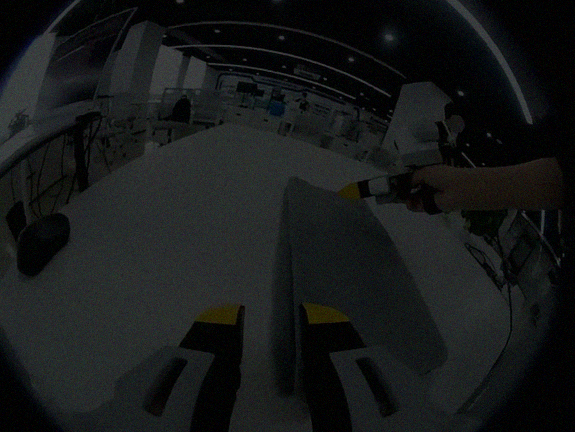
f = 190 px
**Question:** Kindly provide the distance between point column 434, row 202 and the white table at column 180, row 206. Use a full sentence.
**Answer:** The Euclidean distance from point column 434, row 202 to the white table at column 180, row 206 measures 36.2 cm.

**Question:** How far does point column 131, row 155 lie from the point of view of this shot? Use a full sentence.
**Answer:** The picture puts point column 131, row 155 at a depth of 204.5 cm.

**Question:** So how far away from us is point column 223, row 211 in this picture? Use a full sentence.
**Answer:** Point column 223, row 211 is at a depth of 25.7 cm.

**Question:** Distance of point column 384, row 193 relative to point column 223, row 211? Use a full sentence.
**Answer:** The Euclidean distance from point column 223, row 211 to point column 384, row 193 measures 23.6 cm.

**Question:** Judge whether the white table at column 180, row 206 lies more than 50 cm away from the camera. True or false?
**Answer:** false

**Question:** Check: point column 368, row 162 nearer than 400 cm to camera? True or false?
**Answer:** true

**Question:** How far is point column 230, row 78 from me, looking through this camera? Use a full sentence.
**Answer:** Judging by eye, point column 230, row 78 is 528.5 cm from the camera.

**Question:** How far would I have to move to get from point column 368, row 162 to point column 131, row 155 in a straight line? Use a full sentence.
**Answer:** From point column 368, row 162 to point column 131, row 155 it is 355.4 cm.

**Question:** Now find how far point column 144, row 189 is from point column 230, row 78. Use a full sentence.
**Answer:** The vector from point column 230, row 78 to point column 144, row 189 has a length of 720.5 cm.

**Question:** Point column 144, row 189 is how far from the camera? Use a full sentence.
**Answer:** Point column 144, row 189 has a depth from the camera of 24.3 cm.

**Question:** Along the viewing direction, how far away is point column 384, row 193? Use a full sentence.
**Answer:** The depth at point column 384, row 193 is 25.2 cm.

